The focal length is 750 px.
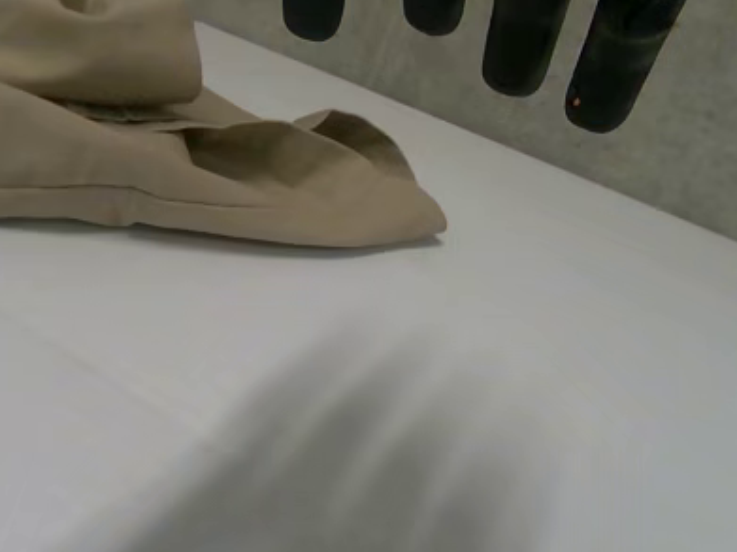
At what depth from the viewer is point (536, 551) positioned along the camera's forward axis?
0.230 m

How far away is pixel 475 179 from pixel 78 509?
1.470 ft

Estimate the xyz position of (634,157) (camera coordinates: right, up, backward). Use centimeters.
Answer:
(22.8, 10.2, -67.2)

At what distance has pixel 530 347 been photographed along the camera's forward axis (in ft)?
1.146

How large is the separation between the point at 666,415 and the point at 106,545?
0.243m

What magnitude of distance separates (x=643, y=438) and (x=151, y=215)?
8.98 inches

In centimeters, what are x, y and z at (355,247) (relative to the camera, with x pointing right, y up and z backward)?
(-0.8, 1.5, -39.0)

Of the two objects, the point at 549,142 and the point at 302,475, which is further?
the point at 549,142

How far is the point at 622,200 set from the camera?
26.16 inches

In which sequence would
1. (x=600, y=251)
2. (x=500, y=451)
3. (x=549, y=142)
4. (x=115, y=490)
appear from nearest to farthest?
(x=115, y=490) < (x=500, y=451) < (x=600, y=251) < (x=549, y=142)

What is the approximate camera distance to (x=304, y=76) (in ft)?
2.381

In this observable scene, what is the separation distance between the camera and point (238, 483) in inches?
8.48

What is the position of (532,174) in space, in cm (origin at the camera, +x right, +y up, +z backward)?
(13.7, 8.6, -65.2)

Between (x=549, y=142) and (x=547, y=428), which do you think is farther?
(x=549, y=142)

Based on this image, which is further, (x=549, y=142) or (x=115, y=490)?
(x=549, y=142)

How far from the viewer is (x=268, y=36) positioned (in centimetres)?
77.7

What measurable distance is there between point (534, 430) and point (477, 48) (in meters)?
0.491

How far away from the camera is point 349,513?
8.64 inches

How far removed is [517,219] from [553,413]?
239mm

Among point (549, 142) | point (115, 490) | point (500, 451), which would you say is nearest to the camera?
point (115, 490)

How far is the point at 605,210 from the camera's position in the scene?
24.16 inches

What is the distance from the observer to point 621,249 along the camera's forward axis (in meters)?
0.528

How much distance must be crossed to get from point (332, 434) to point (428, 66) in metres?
0.539
